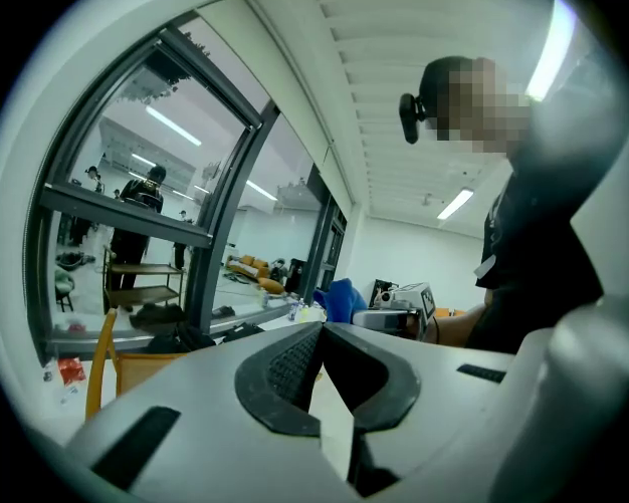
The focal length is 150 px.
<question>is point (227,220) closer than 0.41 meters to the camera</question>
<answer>no</answer>
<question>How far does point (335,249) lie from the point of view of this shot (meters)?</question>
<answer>Depth: 2.93 meters.</answer>
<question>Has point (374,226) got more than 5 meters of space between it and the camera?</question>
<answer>no</answer>
